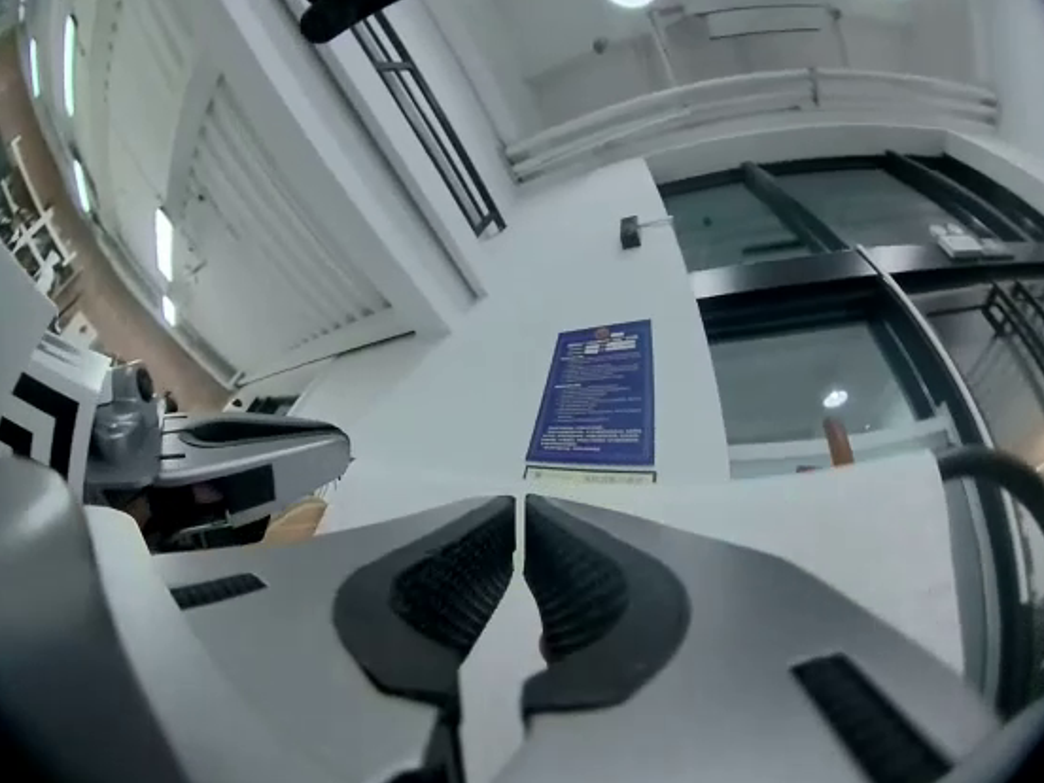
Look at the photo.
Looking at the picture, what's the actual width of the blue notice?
about 12 in
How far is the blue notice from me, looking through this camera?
about 28 in
